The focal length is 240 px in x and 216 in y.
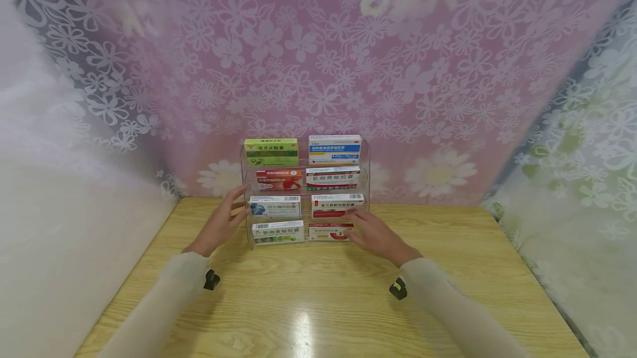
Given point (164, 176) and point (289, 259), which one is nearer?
point (289, 259)

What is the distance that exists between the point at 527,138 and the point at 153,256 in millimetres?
997

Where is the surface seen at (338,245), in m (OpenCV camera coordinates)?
(0.072, 0.199, 0.640)

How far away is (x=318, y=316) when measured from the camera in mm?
509

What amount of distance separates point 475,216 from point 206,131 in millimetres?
806

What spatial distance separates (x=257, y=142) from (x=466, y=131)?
498 millimetres

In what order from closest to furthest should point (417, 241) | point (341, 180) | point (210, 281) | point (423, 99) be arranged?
point (210, 281), point (423, 99), point (341, 180), point (417, 241)

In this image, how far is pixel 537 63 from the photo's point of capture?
45.8cm

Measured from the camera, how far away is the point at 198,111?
53.3 cm

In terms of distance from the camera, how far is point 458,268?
60.1 centimetres

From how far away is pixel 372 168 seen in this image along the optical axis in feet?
2.23

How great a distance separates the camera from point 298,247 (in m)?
0.65

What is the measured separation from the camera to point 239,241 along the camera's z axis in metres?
0.67

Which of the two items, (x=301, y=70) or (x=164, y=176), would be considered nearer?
(x=301, y=70)

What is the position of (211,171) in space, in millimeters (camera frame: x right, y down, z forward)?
(-301, -25, 719)

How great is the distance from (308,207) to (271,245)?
0.508 ft

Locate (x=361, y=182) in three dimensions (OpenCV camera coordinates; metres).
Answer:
(0.135, 0.011, 0.647)

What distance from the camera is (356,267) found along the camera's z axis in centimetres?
59.6

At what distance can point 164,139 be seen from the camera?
0.62 meters

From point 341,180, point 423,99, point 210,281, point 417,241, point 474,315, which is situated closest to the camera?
point 474,315

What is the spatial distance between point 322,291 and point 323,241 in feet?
0.47

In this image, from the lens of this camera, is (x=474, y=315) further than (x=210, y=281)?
No

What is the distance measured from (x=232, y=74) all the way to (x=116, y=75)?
0.23 m
